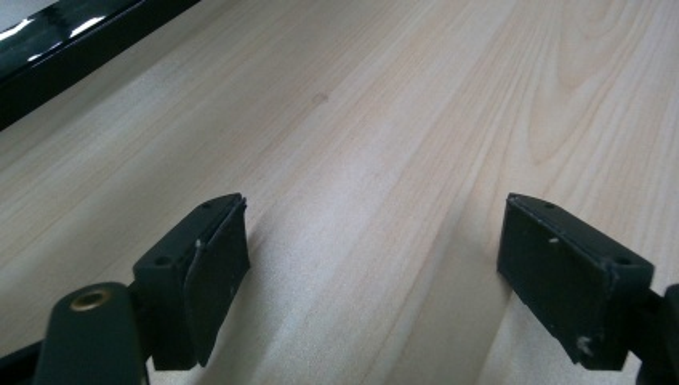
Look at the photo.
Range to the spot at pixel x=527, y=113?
Roughly 13.9cm.

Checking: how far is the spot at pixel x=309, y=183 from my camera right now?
12.1cm.

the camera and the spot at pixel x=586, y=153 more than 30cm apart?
No.

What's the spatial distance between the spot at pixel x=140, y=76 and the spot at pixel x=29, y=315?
Looks like 9.4cm.

